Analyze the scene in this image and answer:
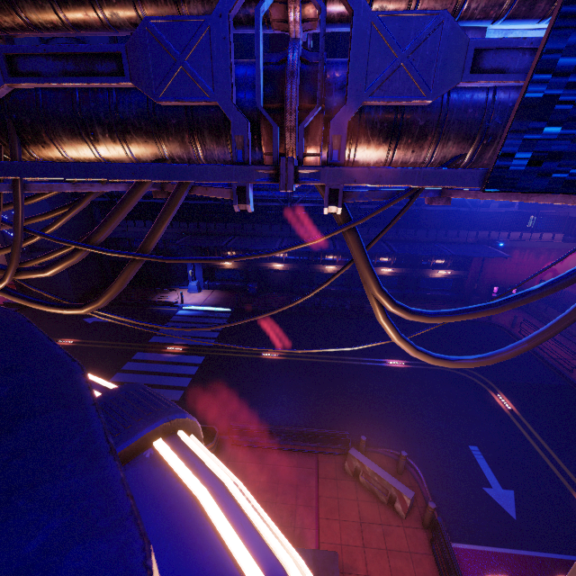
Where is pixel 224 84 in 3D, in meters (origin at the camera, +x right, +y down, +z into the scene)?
(-0.67, -2.15, 3.04)

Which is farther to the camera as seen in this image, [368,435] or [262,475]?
[368,435]

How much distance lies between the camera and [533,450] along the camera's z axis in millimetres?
12617

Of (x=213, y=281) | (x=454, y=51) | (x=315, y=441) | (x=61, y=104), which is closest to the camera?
(x=454, y=51)

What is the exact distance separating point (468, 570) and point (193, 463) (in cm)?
1204

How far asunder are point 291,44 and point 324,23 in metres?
0.67

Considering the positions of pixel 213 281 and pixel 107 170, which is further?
pixel 213 281

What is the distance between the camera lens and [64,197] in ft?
80.8

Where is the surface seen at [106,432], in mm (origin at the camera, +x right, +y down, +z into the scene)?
(-573, 457, 910)

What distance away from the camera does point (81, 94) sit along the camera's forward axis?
362 centimetres

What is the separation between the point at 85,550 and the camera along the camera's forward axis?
23.7 inches

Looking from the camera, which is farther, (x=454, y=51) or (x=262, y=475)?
(x=262, y=475)

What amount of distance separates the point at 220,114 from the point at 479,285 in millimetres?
29223

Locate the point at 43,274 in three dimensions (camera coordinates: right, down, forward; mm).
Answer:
(-4139, -221, 4879)

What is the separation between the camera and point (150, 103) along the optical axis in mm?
3574

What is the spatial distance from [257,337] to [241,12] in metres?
19.0

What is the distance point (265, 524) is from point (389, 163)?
3.99 m

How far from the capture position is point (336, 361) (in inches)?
726

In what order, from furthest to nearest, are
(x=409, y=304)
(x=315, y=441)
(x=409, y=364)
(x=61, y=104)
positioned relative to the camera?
1. (x=409, y=304)
2. (x=409, y=364)
3. (x=315, y=441)
4. (x=61, y=104)

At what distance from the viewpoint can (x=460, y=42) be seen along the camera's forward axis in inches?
110

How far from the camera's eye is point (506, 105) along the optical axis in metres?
3.27

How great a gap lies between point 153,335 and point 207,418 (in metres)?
9.68

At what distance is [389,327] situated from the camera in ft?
16.0
